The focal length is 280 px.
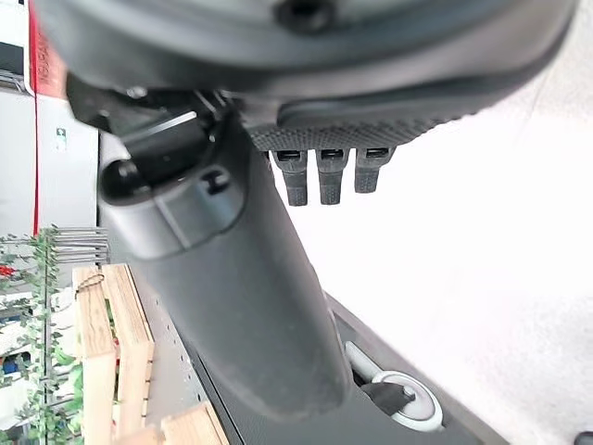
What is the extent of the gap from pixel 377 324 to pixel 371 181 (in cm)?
56.4

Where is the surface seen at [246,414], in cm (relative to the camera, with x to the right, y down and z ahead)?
(-7.4, 28.8, 44.0)

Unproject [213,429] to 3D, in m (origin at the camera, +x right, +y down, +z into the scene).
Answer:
(-0.116, 0.289, 0.409)

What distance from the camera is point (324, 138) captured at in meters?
0.080

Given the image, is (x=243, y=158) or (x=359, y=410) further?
(x=359, y=410)

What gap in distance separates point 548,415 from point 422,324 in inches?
8.43

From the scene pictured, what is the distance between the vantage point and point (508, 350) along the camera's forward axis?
0.450m

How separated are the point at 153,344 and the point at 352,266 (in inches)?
21.29

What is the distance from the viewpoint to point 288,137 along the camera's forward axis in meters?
0.075

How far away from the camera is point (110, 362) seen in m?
0.645

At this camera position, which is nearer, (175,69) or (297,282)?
(175,69)

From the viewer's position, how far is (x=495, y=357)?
46.2cm

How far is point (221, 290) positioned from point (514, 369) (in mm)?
574

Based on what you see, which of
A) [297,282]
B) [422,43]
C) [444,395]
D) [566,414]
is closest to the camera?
[422,43]

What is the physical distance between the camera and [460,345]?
1.649ft

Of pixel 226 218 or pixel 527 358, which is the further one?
pixel 527 358

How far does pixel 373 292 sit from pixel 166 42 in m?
0.658

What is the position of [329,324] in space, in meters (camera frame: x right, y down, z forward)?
(0.010, 0.025, 0.077)

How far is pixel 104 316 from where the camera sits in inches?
28.97

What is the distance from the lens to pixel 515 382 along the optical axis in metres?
0.442

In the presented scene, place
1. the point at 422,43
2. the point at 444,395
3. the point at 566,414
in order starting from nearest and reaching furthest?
1. the point at 422,43
2. the point at 566,414
3. the point at 444,395

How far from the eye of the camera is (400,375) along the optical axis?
58.8 centimetres

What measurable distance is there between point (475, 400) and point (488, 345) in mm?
103
